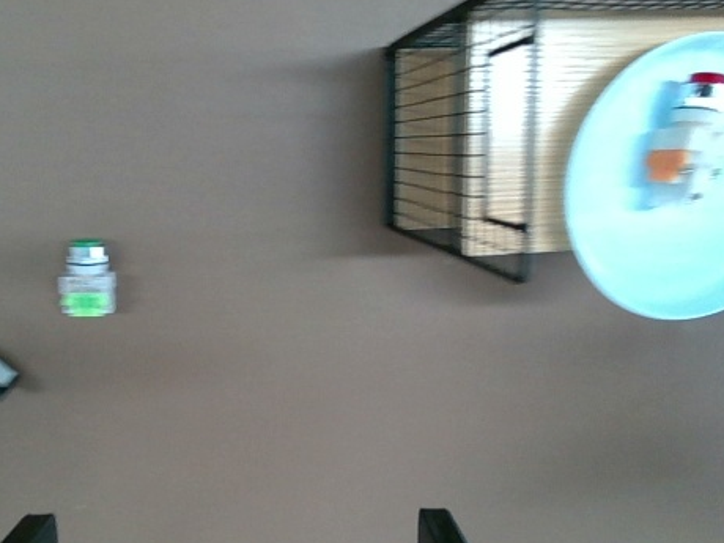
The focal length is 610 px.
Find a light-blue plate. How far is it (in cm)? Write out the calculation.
Position in the image: (675, 260)
Opposite edges: (672, 41), (672, 318)
Span in the image = 318 - 41 = 277 px
Real span: about 18.2 cm
Depth = focal length * real span / span in the image = 610 * 18.2 / 277 = 40.1 cm
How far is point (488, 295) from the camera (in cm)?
58.5
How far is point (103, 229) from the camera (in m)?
0.53
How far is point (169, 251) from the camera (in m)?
0.54
